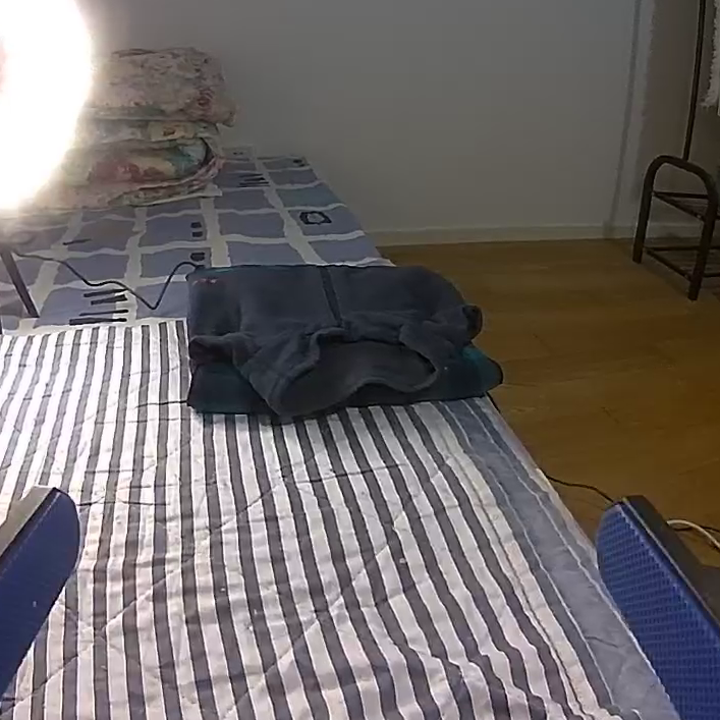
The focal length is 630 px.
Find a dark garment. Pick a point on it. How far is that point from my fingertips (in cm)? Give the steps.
Where the fingertips would meet: pixel (333, 475), depth ~ 12.9 cm
Dark garment: pixel (339, 349), depth ~ 68.9 cm
Ahead = object depth - fingertip depth = 68.9 - 12.9 = 56.0 cm
Right of the fingertips ~ 1.2 cm
Down from the fingertips ~ 1.6 cm
Straight-line distance = sqrt(ahead**2 + right**2 + down**2) = sqrt(56.0**2 + 1.2**2 + 1.6**2) = 56.0 cm
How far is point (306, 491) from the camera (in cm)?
55.1
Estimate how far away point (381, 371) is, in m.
0.675
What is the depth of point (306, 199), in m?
1.478
